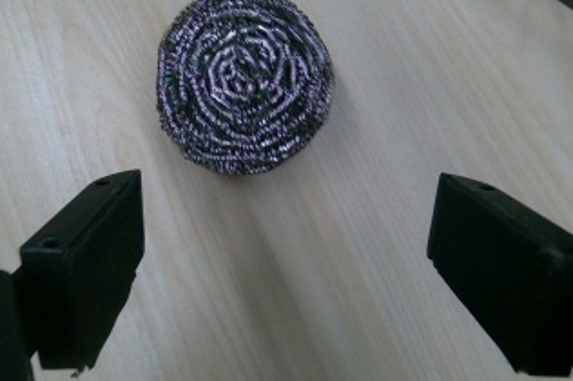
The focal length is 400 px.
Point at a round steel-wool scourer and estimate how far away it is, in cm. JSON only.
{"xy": [243, 60], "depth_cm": 12.0}
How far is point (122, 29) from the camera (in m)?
0.159
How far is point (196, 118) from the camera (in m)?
0.121
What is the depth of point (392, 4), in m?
0.162
